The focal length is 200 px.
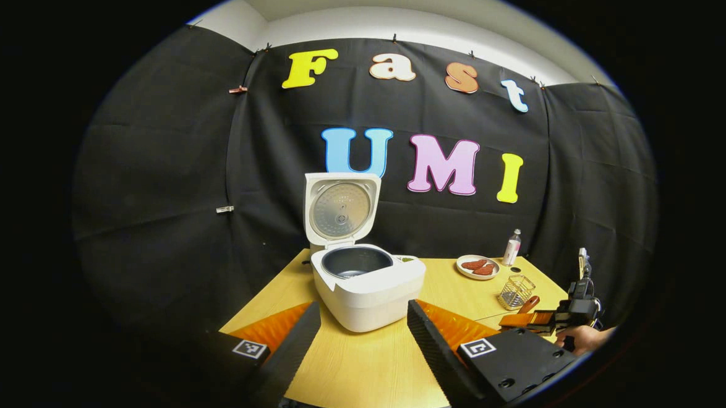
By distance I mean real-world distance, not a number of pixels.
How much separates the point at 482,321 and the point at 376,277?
14.15 inches

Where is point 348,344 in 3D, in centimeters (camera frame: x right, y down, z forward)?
(-3.2, 36.6, 34.6)

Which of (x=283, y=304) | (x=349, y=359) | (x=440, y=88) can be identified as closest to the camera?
(x=349, y=359)

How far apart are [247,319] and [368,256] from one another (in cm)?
43.8

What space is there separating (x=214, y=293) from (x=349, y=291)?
2.766 ft

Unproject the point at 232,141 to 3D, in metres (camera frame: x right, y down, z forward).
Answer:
(-0.668, -0.374, 0.811)

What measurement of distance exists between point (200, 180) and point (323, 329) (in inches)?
33.17

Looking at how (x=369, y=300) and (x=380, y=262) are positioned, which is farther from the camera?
(x=380, y=262)

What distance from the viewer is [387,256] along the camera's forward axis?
564mm

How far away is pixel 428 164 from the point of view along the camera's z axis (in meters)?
0.850

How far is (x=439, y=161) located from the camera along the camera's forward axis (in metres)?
0.842

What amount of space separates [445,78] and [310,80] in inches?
27.59

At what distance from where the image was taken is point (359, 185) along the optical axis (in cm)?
58.3

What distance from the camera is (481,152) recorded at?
799 mm

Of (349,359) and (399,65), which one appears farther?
(399,65)

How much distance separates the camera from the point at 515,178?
2.637 ft

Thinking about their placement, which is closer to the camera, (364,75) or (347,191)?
(347,191)

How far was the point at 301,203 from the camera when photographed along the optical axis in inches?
36.18

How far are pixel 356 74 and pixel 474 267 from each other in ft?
3.802

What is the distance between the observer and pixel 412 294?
1.354 feet

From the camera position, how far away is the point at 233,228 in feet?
2.842

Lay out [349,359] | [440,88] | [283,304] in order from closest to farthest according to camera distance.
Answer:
[349,359], [283,304], [440,88]

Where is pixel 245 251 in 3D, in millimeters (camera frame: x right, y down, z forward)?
(-627, 283, 890)
